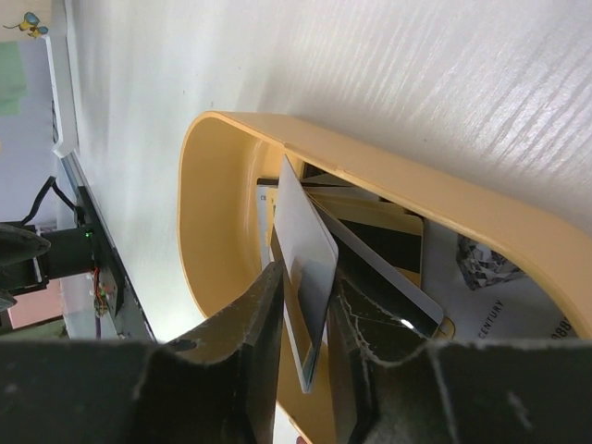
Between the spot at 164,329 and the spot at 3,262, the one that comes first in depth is the spot at 3,262.
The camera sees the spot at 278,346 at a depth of 12 cm.
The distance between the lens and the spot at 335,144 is 14 cm.
